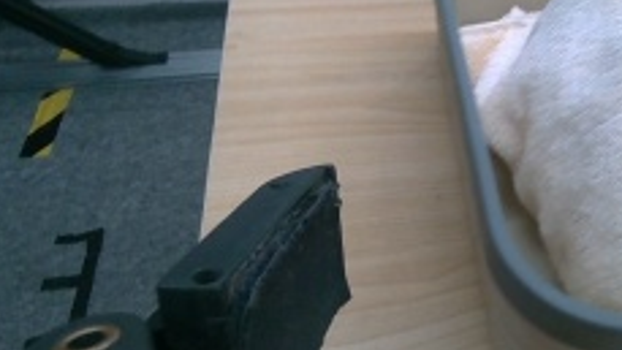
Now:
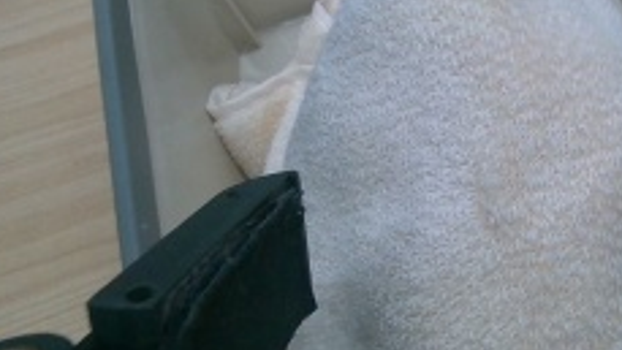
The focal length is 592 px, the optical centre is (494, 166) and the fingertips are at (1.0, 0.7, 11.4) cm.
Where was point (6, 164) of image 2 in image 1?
[264, 68]
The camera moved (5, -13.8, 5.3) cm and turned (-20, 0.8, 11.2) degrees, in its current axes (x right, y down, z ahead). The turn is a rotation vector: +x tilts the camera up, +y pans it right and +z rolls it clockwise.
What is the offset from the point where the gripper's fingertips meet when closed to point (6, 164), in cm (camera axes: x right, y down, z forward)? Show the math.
Same point in image 1: (264, 68)
Lens distortion: small
Corrected for the turn = (264, 68) rotated by (20, -0.8, -11.2) degrees = (189, -110)
Parallax in y = -110 - 164 = -274 px
Pixels from centre = -110 - 166 = -276 px
Depth = (focal length * move down - pixels from centre * move ahead) / parallax = (592 * (-13.8) - (-276) * 5.3) / (-274) = (-8169.6 - (-1462.8)) / (-274) = -6706.8 / (-274) = 24.5 cm
Right of the camera ~ -20.5 cm
Down from the camera ~ -0.1 cm
From the fingertips = (right, down, depth) - fingertips = (-20.5, -0.1, 24.5) - (1.0, 0.7, 11.4) = (-21.5, -0.8, 13.1) cm
Between the fingers? no
